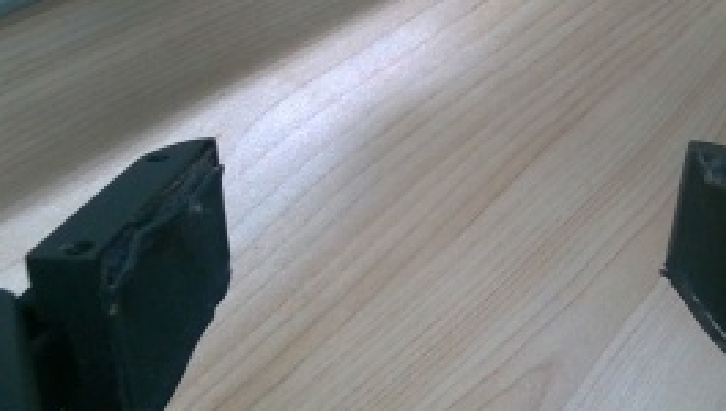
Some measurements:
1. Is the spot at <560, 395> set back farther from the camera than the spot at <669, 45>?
no
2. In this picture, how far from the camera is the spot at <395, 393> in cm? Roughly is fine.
19 centimetres
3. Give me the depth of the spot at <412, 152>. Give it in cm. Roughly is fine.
22 centimetres
